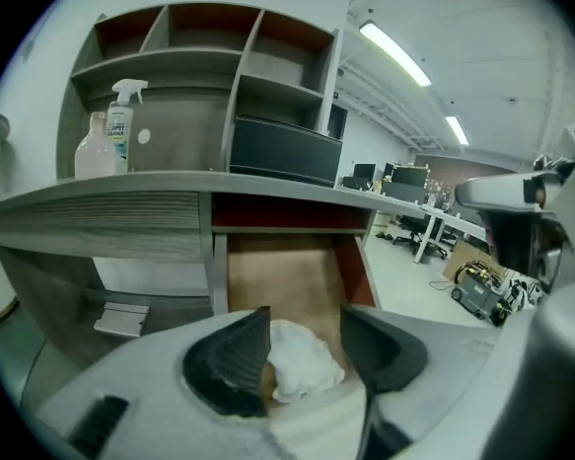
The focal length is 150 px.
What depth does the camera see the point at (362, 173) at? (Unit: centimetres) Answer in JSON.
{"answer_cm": 264.6}

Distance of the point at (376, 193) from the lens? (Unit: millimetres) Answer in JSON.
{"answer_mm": 2227}

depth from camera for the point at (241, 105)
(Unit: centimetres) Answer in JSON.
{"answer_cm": 39.9}

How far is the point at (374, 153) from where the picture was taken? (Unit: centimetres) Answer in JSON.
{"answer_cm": 323.0}

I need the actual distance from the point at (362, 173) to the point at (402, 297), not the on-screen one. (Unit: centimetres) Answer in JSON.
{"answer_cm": 242.3}

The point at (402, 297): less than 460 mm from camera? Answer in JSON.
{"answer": false}

